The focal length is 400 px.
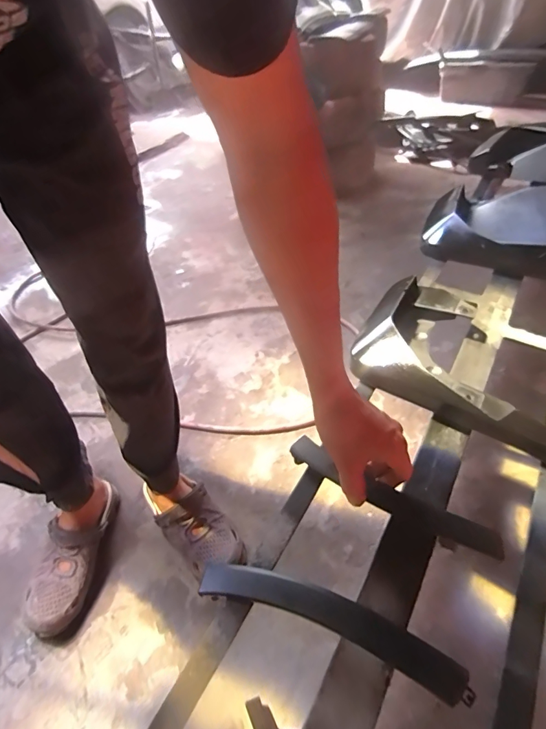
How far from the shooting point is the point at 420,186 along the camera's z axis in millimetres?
1887

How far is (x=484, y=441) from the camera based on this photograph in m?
0.868

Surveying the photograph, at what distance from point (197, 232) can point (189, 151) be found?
0.802m

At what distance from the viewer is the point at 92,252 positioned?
47.3cm

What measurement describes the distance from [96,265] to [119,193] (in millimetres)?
87

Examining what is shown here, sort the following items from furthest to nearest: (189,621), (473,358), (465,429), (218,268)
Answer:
(218,268) → (189,621) → (473,358) → (465,429)

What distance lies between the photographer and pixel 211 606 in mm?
695

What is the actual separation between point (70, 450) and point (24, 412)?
11.0 cm

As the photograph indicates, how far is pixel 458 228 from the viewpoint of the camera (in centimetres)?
76.5

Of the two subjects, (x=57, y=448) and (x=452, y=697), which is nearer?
(x=452, y=697)

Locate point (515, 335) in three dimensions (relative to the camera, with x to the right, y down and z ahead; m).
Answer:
(0.379, -0.046, 0.632)

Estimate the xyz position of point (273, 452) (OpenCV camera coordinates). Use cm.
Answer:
(0.2, 19.6, 89.9)

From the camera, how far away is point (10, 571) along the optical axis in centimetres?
73.7

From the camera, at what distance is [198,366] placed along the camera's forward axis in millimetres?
1086

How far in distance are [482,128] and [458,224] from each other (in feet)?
5.572

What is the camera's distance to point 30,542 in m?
0.764

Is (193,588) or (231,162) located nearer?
(231,162)

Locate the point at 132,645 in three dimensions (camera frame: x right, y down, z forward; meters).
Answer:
(-0.227, 0.455, 0.656)

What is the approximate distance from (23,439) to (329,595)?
1.574 feet

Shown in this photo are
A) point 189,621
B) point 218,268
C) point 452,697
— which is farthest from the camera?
point 218,268

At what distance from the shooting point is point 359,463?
42.1 centimetres

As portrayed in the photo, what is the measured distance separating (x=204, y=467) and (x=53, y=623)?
357 millimetres

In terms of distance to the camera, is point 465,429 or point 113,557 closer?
point 465,429
